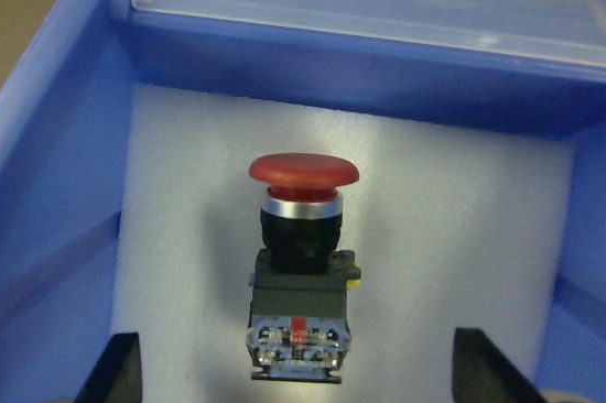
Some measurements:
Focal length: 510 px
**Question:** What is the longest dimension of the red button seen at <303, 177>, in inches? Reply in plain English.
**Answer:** Taking its longest dimension, the red button seen at <303, 177> measures about 1.5 in.

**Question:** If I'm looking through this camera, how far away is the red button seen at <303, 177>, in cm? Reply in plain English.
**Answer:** The camera sees the red button seen at <303, 177> at a depth of 17.0 cm.

